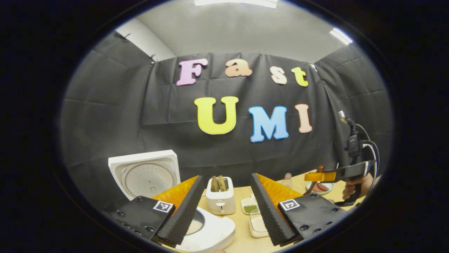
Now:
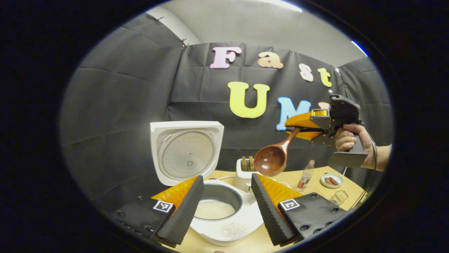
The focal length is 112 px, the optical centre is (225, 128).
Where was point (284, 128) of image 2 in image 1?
[259, 139]
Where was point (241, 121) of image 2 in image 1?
[212, 138]
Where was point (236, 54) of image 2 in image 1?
[202, 66]
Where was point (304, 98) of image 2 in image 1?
[278, 104]
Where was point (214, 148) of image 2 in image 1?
[173, 175]
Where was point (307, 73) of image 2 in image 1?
[280, 76]
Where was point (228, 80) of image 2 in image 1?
[195, 96]
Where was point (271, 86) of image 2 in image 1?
[240, 96]
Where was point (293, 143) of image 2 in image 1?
[271, 152]
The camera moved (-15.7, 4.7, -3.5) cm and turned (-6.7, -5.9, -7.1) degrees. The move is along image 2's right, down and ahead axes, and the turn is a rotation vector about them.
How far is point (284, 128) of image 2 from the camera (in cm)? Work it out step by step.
In image 1: (259, 139)
Lens distortion: too large to triangulate
Estimated depth ~ 93.2 cm
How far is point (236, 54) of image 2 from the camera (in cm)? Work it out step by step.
In image 1: (202, 66)
Lens distortion: too large to triangulate
Estimated depth ~ 90.1 cm
